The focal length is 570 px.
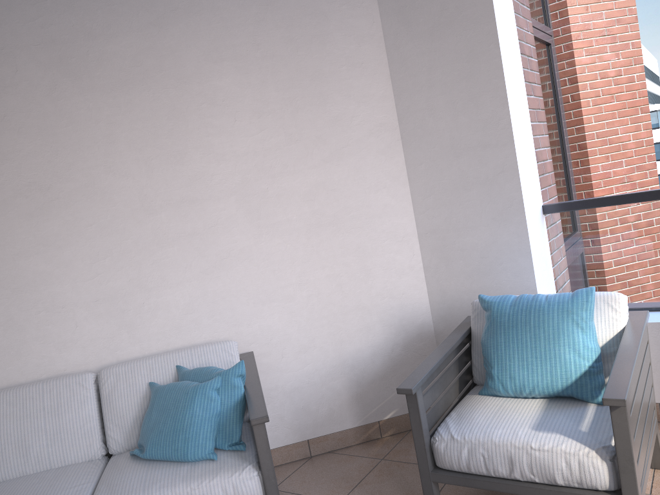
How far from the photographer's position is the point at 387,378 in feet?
10.3

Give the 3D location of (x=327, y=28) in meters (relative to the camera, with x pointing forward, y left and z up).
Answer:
(2.96, 0.02, 1.13)

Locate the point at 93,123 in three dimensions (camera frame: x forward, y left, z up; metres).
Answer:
(2.77, 1.15, 0.60)

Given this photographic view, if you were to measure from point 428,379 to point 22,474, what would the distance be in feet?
5.94

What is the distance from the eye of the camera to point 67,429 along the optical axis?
2.56 metres

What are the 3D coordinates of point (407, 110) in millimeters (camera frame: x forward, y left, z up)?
(3017, -410, 723)

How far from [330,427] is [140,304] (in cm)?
120

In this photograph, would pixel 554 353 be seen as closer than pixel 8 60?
Yes

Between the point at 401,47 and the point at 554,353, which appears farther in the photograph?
the point at 401,47

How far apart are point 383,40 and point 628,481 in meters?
2.29

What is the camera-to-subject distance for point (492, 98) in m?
2.77

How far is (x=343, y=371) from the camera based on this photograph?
121 inches

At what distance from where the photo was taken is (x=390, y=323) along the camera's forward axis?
312cm

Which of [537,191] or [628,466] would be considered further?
[537,191]

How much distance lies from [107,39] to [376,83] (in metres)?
1.35

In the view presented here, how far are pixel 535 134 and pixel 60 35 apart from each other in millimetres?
2456

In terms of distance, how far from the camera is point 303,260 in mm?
3008

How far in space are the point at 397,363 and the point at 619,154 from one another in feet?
10.8

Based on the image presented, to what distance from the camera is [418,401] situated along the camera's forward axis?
220cm

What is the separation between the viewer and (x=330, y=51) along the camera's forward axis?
297 cm

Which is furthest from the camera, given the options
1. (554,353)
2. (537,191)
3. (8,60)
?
(537,191)

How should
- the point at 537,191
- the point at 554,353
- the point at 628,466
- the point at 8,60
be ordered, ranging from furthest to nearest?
the point at 537,191, the point at 8,60, the point at 554,353, the point at 628,466

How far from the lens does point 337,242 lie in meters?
3.04
